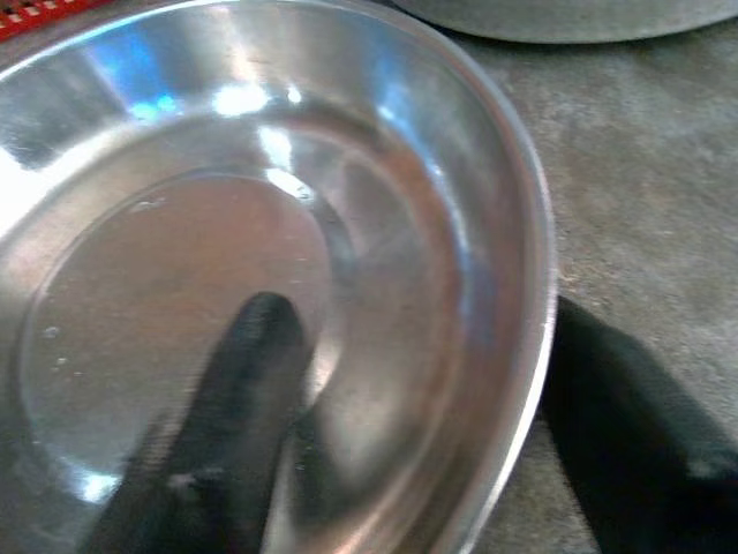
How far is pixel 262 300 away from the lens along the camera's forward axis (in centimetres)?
9.3

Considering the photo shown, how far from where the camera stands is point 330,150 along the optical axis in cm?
14.3

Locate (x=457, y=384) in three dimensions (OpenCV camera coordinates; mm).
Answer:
(18, 23, 94)

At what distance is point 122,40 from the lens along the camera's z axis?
146 mm

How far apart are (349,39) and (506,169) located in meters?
0.067

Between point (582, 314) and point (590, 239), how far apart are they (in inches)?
1.62

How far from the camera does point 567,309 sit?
0.285ft

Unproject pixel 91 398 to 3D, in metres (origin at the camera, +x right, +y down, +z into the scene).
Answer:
(-0.070, 0.032, 0.116)

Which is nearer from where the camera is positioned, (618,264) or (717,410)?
(717,410)

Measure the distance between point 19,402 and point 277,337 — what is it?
0.083m

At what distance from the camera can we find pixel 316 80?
0.143 meters

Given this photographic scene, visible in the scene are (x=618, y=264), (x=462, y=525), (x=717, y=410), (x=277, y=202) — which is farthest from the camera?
(x=277, y=202)

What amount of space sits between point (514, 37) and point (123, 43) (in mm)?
122

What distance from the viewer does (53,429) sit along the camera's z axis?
0.113 m

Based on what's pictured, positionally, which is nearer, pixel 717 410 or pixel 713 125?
pixel 717 410

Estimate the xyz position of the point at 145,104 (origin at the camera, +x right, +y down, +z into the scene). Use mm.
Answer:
(-74, -55, 155)

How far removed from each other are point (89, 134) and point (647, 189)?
6.71 inches

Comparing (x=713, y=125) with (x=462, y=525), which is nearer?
(x=462, y=525)

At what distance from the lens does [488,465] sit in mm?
65

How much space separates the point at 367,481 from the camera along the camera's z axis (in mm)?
93

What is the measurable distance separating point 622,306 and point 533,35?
0.085m

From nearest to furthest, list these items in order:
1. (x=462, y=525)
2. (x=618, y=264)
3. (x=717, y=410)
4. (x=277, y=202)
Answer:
(x=462, y=525), (x=717, y=410), (x=618, y=264), (x=277, y=202)

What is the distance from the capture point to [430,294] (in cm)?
11.3
